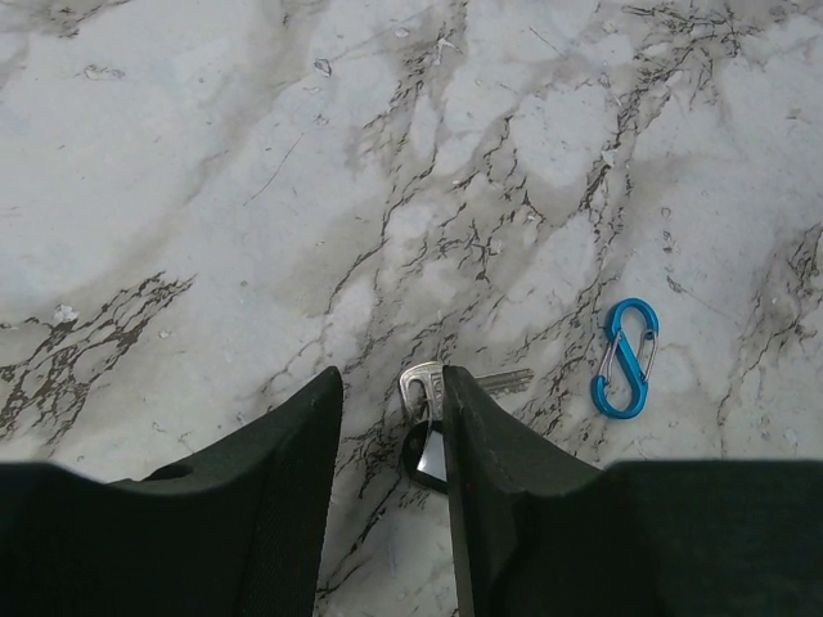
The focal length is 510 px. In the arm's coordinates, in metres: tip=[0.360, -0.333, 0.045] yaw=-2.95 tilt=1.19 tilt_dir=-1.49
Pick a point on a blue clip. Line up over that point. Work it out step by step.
Blue clip: at (638, 378)
Going straight down, the gripper lands at: (373, 392)
Gap right in the picture ~ 0.105 m
Gap up in the picture ~ 0.008 m
Picture right, in the arm's axes = (cos(yaw), sin(yaw)) = (cos(-2.95), sin(-2.95)) = (-0.982, -0.190)
Picture up, in the arm's axes = (-sin(yaw), cos(yaw)) = (0.190, -0.982)
Move = gap right * picture right + gap up * picture up = 0.105 * (-0.982, -0.190) + 0.008 * (0.190, -0.982) = (-0.102, -0.028) m
Target = tip + move = (0.360, -0.333) + (-0.102, -0.028) = (0.258, -0.361) m
Distance to move = sqrt((-0.102)**2 + (-0.028)**2) = 0.106 m
Lined up before moving (within 0.02 m)? 0.106 >= 0.02, so no
